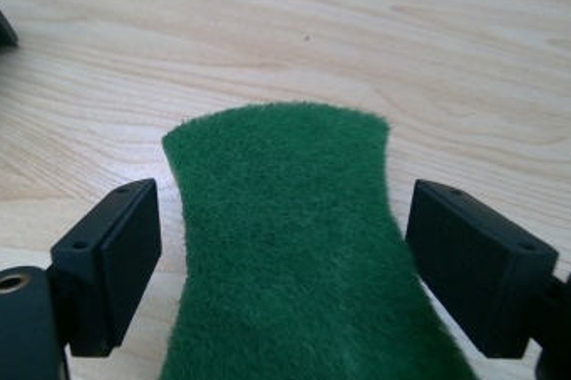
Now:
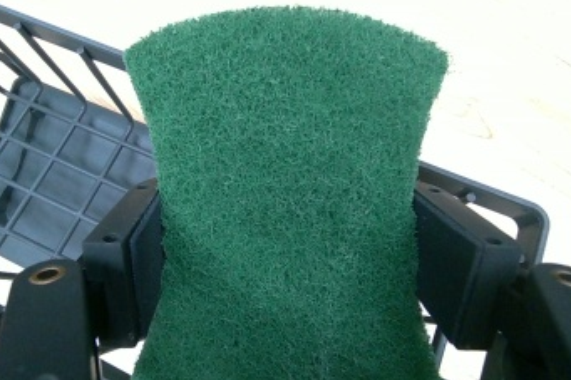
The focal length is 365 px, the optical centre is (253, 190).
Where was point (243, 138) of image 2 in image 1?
moved
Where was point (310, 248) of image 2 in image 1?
moved
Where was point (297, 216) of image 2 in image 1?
moved
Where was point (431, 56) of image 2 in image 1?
moved
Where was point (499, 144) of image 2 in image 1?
out of view
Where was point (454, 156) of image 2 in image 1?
out of view
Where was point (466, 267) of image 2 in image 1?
on the gripper
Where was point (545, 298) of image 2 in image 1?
on the gripper
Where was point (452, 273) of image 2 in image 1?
on the gripper
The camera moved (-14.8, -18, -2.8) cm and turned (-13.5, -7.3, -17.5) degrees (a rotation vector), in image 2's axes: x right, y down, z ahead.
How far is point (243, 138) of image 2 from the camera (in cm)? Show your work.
In image 1: it moved, so can't triangulate
Depth by eye ≈ 7.4 cm
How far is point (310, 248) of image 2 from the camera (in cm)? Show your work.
In image 1: it moved, so can't triangulate
Depth by eye ≈ 7.6 cm
